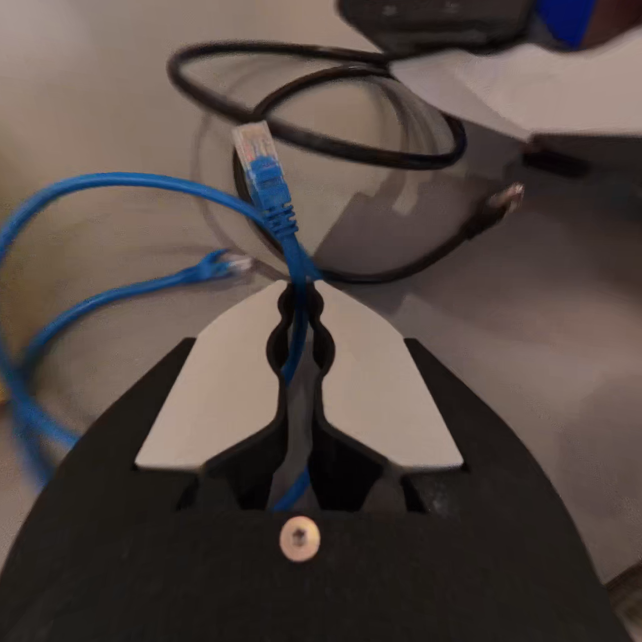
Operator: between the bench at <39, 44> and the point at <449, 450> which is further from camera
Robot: The bench at <39, 44>
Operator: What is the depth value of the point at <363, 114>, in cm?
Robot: Roughly 21.2 cm
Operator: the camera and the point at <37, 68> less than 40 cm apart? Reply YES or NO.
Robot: YES
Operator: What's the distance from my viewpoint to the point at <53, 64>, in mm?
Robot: Roughly 206 mm
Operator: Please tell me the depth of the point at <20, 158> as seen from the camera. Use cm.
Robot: Roughly 19.1 cm
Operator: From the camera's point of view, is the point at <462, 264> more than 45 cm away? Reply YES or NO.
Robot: NO
